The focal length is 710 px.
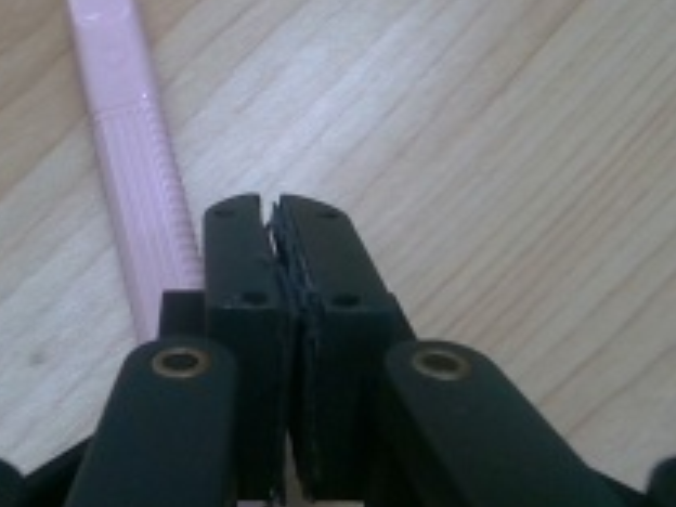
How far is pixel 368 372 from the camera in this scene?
0.08 metres

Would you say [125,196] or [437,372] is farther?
[125,196]

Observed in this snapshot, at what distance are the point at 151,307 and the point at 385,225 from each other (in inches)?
1.69

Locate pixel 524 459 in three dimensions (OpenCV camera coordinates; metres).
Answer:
(0.016, 0.018, 0.064)

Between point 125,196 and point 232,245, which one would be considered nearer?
point 232,245

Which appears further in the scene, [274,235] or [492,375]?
[274,235]

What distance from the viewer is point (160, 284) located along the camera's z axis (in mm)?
113

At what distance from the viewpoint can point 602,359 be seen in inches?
4.96

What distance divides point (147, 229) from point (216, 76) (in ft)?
0.11

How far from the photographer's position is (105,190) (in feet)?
0.39

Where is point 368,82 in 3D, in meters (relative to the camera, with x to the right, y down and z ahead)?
(0.005, -0.032, 0.135)

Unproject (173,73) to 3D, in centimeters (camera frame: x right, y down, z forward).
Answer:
(-3.0, -3.3, 12.8)

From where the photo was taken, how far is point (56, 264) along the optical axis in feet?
0.37

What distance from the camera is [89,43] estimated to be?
0.408 ft

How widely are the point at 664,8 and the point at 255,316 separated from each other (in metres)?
0.12

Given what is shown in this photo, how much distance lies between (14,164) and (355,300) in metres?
0.07

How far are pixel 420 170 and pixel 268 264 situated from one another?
5.1cm

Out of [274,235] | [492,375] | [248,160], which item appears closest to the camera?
[492,375]

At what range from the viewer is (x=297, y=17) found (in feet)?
0.45

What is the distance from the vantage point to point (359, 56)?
0.14 meters

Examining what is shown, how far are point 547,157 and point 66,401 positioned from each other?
0.312 ft

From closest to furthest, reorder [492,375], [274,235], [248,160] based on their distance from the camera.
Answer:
1. [492,375]
2. [274,235]
3. [248,160]

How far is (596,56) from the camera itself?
0.15 m
